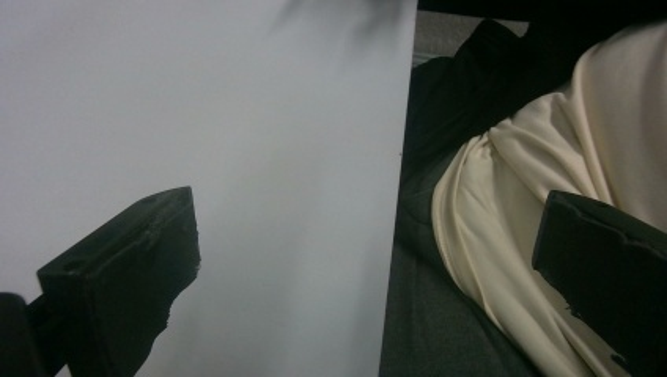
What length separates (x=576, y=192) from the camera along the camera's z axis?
0.225 metres

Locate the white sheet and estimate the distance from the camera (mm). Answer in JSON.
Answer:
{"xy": [236, 157], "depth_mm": 261}

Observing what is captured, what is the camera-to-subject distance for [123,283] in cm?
6.1

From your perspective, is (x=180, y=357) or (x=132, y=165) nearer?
(x=180, y=357)

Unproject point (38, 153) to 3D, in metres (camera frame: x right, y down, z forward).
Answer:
(-0.222, -0.027, 0.255)

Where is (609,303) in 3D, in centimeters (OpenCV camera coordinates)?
(5.6, 2.3, 6.8)

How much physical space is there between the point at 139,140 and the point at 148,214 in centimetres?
22.8

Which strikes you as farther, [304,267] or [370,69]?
[370,69]

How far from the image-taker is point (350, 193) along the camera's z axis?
0.809 ft

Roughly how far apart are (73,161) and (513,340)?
340mm

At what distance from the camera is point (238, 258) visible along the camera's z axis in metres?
0.215

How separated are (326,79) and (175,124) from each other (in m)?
0.138

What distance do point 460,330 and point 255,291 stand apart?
0.149 meters

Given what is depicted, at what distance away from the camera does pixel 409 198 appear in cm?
31.1

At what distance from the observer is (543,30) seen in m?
0.312

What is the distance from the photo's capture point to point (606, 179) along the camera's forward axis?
8.80 inches

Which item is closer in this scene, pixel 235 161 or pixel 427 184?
pixel 235 161

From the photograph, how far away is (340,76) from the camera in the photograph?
322 millimetres
